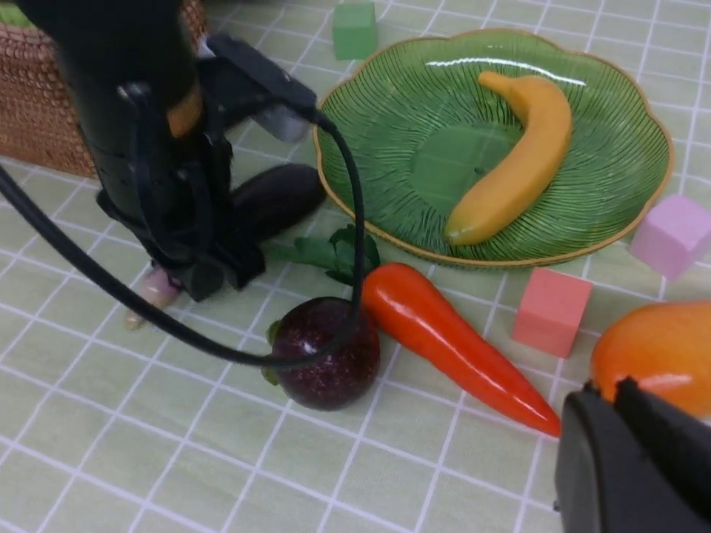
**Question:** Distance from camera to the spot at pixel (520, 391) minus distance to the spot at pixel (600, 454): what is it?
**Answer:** I'd say 11.2 in.

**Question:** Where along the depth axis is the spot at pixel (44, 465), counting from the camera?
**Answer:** Somewhere near 15.0 in.

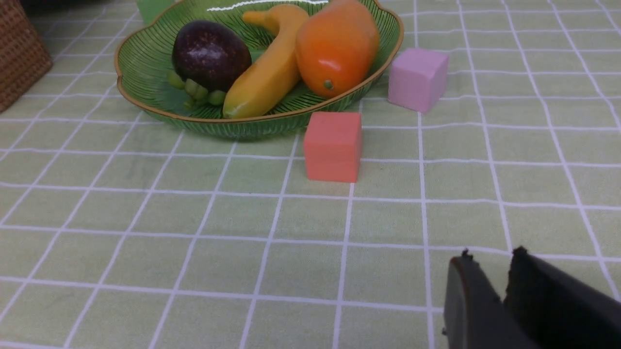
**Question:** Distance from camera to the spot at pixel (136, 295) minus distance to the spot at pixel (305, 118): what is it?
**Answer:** I'd say -2.6 in.

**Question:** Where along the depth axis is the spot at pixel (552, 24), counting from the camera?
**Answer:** Somewhere near 17.4 in.

